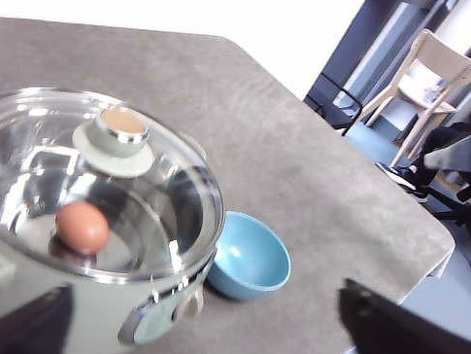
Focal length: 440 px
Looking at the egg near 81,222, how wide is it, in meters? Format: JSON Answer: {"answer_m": 0.052}
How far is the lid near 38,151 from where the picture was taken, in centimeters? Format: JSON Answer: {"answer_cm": 43.7}
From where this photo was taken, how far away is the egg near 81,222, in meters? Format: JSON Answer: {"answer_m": 0.409}
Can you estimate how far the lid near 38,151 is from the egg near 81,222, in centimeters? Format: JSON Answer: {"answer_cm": 9.0}
